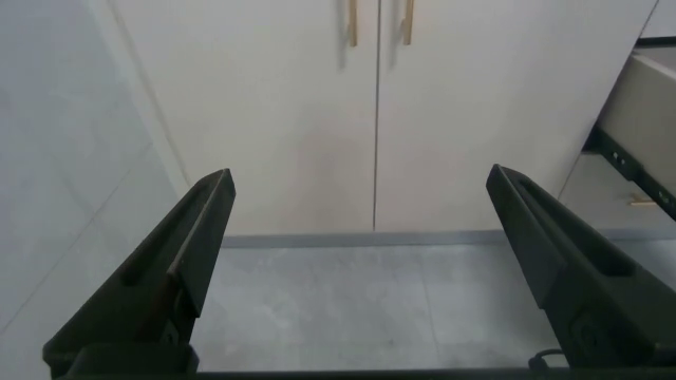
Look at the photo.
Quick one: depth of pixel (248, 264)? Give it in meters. Approximately 0.971 meters.
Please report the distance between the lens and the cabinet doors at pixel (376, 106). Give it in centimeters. Approximately 62.6 centimeters.
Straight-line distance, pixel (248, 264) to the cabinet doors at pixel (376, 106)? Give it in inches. Approximately 23.4 inches.
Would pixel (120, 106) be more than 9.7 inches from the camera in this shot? Yes.
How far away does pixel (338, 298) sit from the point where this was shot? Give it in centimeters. Approximately 86.8 centimeters.
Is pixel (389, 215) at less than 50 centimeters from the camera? No.
